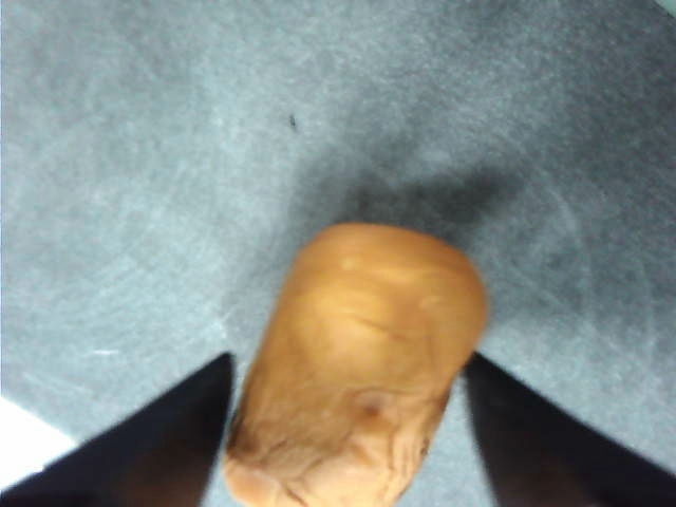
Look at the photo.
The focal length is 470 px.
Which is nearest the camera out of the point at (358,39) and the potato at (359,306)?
potato at (359,306)
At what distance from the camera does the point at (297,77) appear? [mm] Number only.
123
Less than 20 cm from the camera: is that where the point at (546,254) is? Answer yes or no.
yes
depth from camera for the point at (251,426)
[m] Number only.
0.106
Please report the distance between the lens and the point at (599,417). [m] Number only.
0.144
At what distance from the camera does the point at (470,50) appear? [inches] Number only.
4.6
